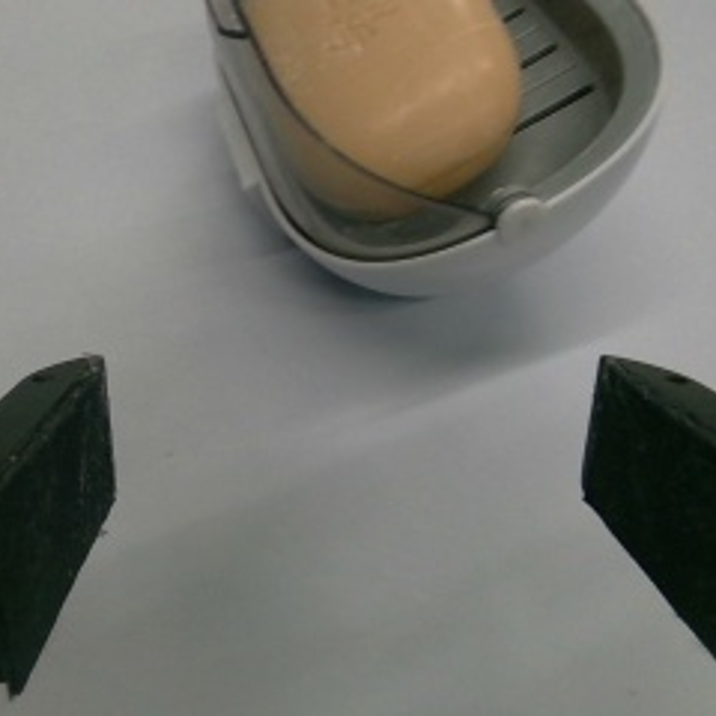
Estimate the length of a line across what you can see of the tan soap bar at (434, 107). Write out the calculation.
Physical size: about 5.0 cm
Edges: (293, 107), (517, 107)
Size in pixels = 517 - 293 = 224 px
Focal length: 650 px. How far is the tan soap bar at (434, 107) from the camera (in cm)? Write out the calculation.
Depth = focal length * physical size / size in pixels = 650 * 5.0 / 224 = 14.5 cm
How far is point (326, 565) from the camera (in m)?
0.132
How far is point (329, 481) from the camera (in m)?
0.142
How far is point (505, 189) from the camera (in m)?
0.131
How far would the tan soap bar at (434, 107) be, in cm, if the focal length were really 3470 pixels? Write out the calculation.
Depth = focal length * physical size / size in pixels = 3470 * 5.0 / 224 = 77.5 cm
